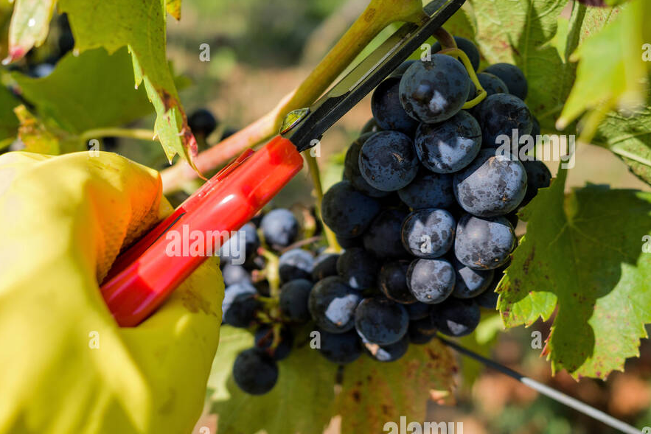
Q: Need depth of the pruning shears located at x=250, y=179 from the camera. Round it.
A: ~22 centimetres
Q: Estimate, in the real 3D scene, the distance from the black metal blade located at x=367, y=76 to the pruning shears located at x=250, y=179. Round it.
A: ~4 centimetres
